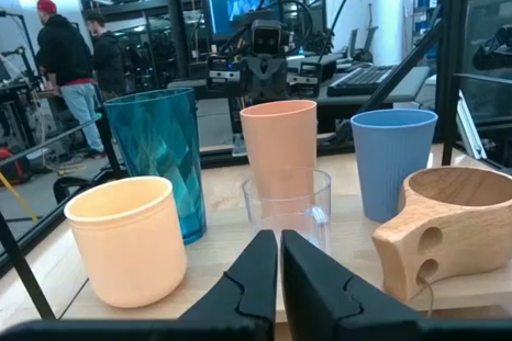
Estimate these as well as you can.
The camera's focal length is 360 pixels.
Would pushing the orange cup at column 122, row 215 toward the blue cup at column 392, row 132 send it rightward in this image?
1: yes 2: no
1: yes
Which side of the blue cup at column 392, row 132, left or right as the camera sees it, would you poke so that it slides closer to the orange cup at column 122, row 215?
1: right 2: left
1: right
